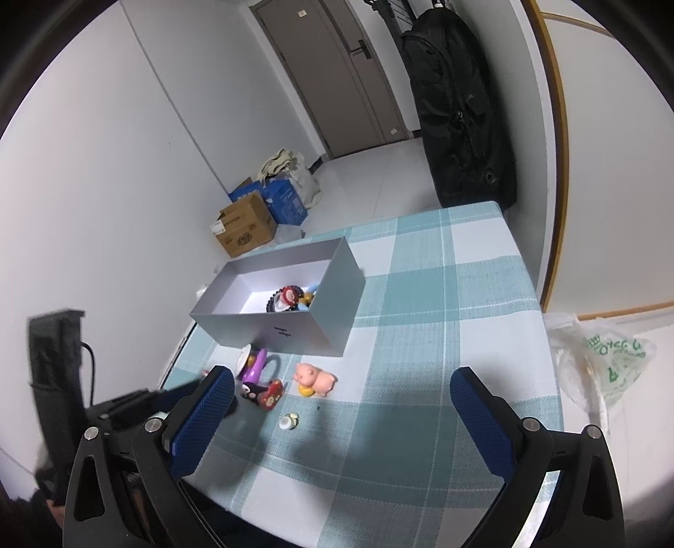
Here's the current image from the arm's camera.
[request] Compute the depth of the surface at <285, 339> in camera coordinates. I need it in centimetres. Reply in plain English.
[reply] Its depth is about 23.1 centimetres.
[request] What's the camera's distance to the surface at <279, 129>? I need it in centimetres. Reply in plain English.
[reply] Approximately 181.0 centimetres.
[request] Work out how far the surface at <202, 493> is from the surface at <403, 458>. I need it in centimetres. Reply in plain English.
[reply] 18.8 centimetres
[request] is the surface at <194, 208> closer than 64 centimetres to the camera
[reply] No.
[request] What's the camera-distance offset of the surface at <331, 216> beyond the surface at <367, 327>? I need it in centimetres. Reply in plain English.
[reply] Around 119.5 centimetres deeper.
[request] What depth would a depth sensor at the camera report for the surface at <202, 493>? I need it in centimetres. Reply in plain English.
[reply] Its depth is about 16.0 centimetres.
